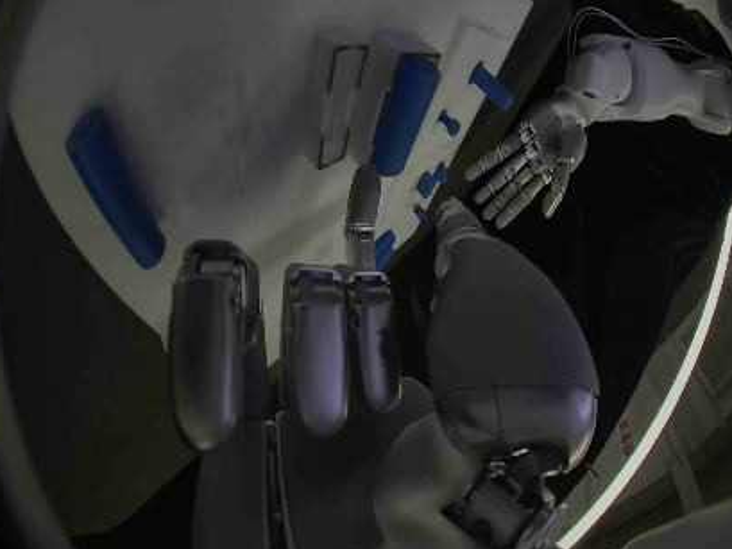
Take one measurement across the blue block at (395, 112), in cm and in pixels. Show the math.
True size: about 2.2 cm
Edges: (381, 107), (422, 121)
Size in pixels = sqrt((422 - 381)^2 + (121 - 107)^2) = 43 px
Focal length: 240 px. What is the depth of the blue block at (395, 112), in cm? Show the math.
Distance from the camera = focal length * true size / size in pixels = 240 * 2.2 / 43 = 12.3 cm
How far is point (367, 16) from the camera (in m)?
0.092
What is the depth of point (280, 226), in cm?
13.8
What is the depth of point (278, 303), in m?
0.186
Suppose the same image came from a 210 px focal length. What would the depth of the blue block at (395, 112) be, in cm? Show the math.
Distance from the camera = focal length * true size / size in pixels = 210 * 2.2 / 43 = 10.7 cm
